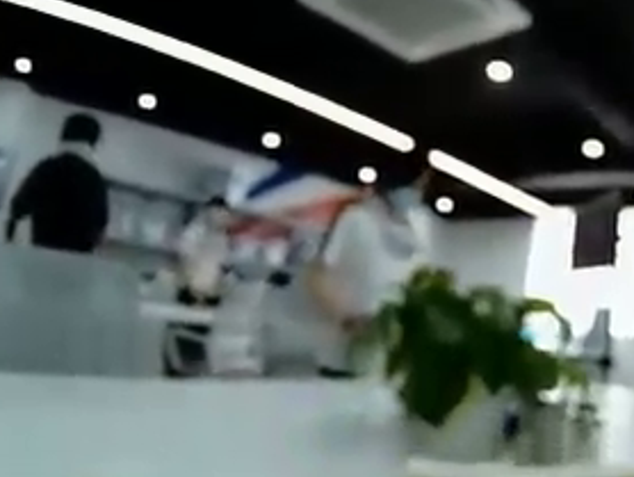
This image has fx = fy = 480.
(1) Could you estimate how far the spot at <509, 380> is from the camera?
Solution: 0.68 meters
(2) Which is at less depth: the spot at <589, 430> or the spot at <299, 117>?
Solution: the spot at <589, 430>
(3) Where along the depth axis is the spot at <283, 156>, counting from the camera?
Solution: 6.01 meters
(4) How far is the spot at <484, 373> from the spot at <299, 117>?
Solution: 5.02 meters
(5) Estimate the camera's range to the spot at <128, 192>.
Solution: 4.85 meters
